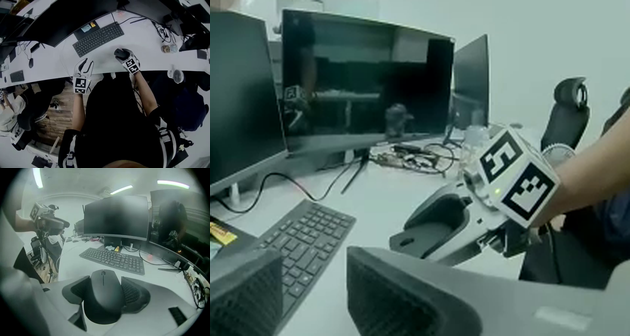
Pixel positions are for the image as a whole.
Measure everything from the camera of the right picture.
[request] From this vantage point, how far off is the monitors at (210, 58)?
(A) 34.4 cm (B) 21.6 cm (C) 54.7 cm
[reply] B
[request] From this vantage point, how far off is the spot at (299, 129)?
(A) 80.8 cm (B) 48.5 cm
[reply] B
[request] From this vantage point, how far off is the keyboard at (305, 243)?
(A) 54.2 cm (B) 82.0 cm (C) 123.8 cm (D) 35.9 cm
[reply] D
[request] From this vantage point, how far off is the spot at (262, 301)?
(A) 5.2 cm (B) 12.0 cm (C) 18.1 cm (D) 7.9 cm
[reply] D
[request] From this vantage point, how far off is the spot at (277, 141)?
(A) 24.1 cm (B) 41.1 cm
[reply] B
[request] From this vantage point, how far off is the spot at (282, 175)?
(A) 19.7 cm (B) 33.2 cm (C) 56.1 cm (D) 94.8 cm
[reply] C
